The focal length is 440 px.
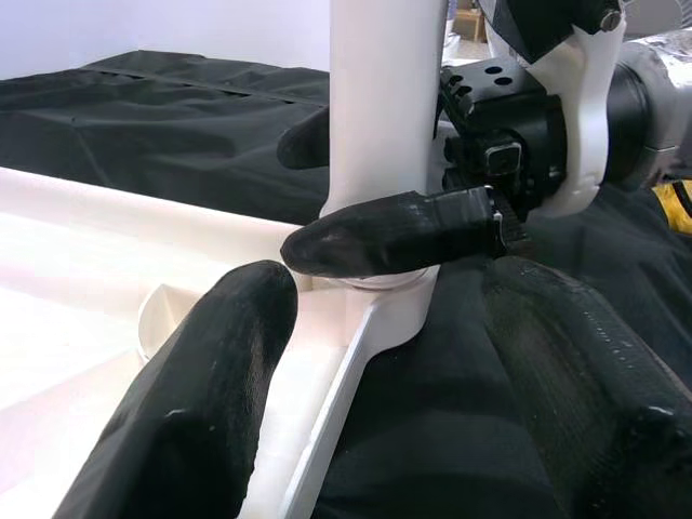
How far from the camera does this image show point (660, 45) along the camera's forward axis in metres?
0.158

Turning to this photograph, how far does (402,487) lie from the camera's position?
0.163m

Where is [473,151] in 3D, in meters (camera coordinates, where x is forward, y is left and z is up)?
(0.152, -0.045, 0.039)

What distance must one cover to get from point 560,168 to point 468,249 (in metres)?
0.048

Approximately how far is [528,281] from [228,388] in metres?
0.055

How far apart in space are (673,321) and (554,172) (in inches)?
4.95

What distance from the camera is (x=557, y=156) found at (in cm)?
15.2

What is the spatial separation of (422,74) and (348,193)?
48mm

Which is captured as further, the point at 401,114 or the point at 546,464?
the point at 401,114

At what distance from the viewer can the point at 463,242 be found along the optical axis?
0.462 feet

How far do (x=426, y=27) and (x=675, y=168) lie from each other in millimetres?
111

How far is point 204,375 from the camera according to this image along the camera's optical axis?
60 mm

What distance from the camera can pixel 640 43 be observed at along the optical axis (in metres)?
0.162

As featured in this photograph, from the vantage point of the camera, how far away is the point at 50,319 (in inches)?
8.40

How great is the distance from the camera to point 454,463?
0.558 feet

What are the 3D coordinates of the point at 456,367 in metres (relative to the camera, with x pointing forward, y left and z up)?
(0.206, -0.052, -0.048)

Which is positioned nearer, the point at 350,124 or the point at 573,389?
the point at 573,389

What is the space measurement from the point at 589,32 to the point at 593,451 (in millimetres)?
120

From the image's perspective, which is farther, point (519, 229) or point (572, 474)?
point (519, 229)

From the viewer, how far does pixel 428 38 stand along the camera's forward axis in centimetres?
13.9

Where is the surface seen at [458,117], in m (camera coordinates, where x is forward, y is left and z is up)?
(0.149, -0.039, 0.050)
